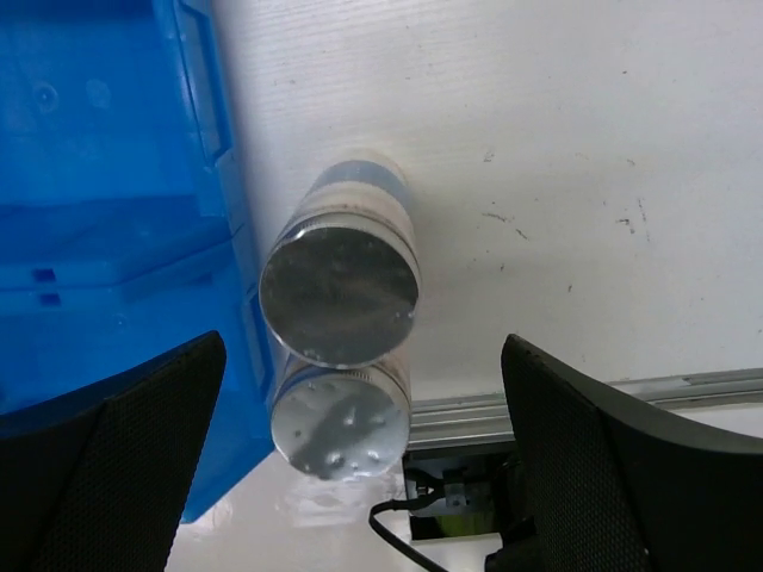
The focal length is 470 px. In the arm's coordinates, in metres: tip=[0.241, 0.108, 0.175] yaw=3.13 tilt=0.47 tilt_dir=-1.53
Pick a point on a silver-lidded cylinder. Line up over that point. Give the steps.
Silver-lidded cylinder: at (340, 283)
Spot straight below the gripper: (365, 321)
Error right in the image ≈ -0.008 m
Error up in the image ≈ 0.015 m
Image right, in the arm's axes = (cos(yaw), sin(yaw)) = (cos(3.13), sin(3.13)) = (-1.000, 0.012)
Image up, in the arm's axes = (-sin(yaw), cos(yaw)) = (-0.012, -1.000)
Move = error right × image right + error up × image up = -0.008 × (-1.000, 0.012) + 0.015 × (-0.012, -1.000) = (0.008, -0.015) m
New position = tip + move = (0.241, 0.108) + (0.008, -0.015) = (0.249, 0.093) m
Distance to move = √(0.008² + (-0.015)²) = 0.017 m
Already lined up (within 0.02 m)? 0.017 < 0.02, so yes
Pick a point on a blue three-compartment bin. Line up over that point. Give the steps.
Blue three-compartment bin: at (128, 259)
Spot straight below the gripper: (365, 321)
Error right in the image ≈ -0.108 m
Error up in the image ≈ 0.006 m
Image right, in the arm's axes = (cos(yaw), sin(yaw)) = (cos(3.13), sin(3.13)) = (-1.000, 0.012)
Image up, in the arm's axes = (-sin(yaw), cos(yaw)) = (-0.012, -1.000)
Move = error right × image right + error up × image up = -0.108 × (-1.000, 0.012) + 0.006 × (-0.012, -1.000) = (0.108, -0.007) m
New position = tip + move = (0.241, 0.108) + (0.108, -0.007) = (0.349, 0.101) m
Distance to move = √(0.108² + (-0.007)²) = 0.108 m
Already lined up (within 0.02 m)? 0.108 ≥ 0.02, so no
